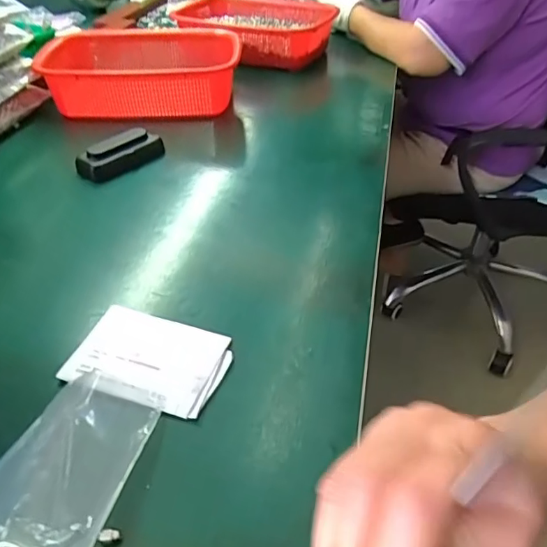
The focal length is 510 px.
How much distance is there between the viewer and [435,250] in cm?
149.9

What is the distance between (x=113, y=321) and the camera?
15.61 inches

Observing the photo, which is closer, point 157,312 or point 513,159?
point 157,312

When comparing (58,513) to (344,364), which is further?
(344,364)

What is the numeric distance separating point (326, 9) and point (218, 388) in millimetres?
777

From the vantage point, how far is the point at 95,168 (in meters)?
0.58

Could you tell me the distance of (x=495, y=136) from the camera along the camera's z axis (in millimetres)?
983

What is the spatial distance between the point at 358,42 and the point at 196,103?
1.504 ft

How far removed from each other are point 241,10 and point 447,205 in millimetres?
607

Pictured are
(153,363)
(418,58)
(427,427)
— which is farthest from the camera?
(418,58)

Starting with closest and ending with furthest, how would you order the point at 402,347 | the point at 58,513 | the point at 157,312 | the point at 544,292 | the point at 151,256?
the point at 58,513 < the point at 157,312 < the point at 151,256 < the point at 544,292 < the point at 402,347

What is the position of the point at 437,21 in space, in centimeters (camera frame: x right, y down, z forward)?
(28.1, -43.2, 87.5)

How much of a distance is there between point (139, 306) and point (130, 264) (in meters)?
0.06

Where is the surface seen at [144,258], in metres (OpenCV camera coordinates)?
(-0.120, -0.014, 0.476)

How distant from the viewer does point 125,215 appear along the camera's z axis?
0.53 meters

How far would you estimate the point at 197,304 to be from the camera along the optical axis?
43.0 centimetres

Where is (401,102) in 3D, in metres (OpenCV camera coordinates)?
(0.264, -0.351, 1.048)

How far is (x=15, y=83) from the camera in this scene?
67.0cm

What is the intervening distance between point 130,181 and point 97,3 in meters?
0.80

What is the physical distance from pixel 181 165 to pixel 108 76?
17.2 centimetres

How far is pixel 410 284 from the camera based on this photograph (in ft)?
4.63

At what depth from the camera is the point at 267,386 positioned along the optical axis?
36.3 cm

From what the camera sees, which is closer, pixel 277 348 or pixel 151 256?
pixel 277 348
